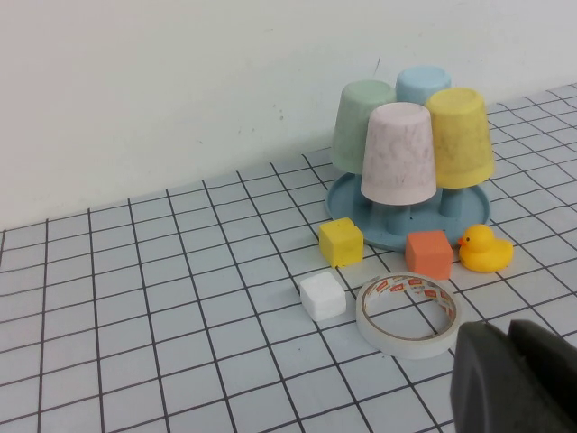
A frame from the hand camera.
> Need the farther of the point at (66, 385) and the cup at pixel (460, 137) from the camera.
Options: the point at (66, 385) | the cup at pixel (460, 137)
the cup at pixel (460, 137)
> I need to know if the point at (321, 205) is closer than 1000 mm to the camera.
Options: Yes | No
Yes
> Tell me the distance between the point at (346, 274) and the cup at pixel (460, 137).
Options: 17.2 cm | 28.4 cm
17.2 cm
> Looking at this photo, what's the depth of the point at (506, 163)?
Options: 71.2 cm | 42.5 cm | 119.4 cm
71.2 cm
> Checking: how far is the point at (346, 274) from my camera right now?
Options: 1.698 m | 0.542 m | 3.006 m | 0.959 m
0.542 m
